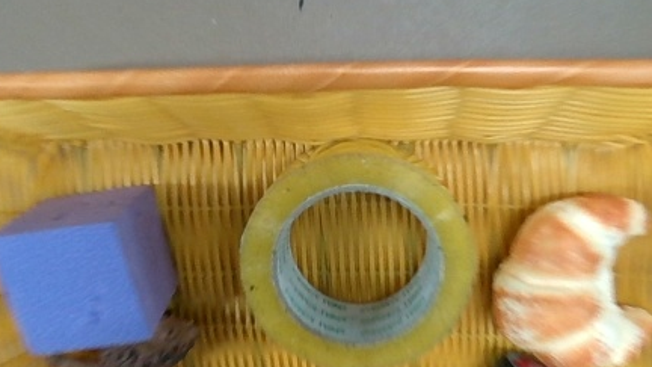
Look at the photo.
Input: If one arm comes in from the left edge of the photo and another from the right, which arm is nearer to the tan bun-like toy, left or right?
Output: right
Input: If you numbered the tape and the tan bun-like toy from left to right, which would get number 1: the tape or the tan bun-like toy?
Output: the tape
